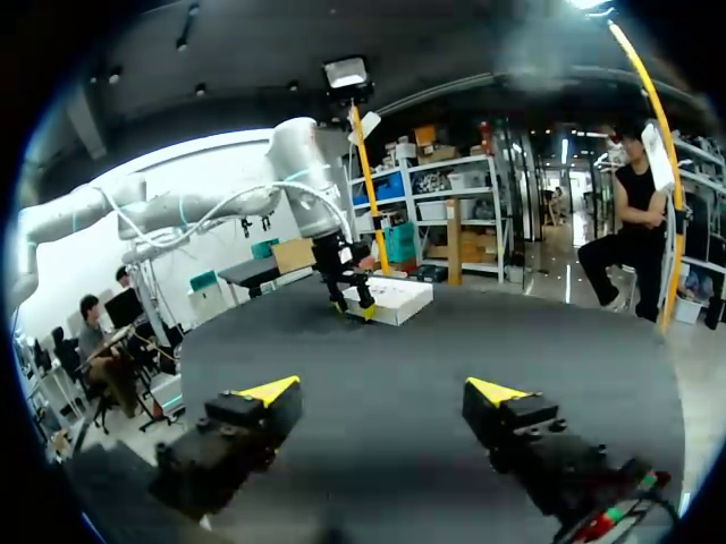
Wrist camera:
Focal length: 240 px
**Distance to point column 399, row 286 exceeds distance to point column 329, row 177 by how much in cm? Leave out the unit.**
18.7

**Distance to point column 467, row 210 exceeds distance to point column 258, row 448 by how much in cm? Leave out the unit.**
242.3

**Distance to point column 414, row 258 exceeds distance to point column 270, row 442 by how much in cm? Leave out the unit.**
308.8

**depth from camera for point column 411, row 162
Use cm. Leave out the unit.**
274.4

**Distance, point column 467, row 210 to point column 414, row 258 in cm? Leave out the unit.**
99.7

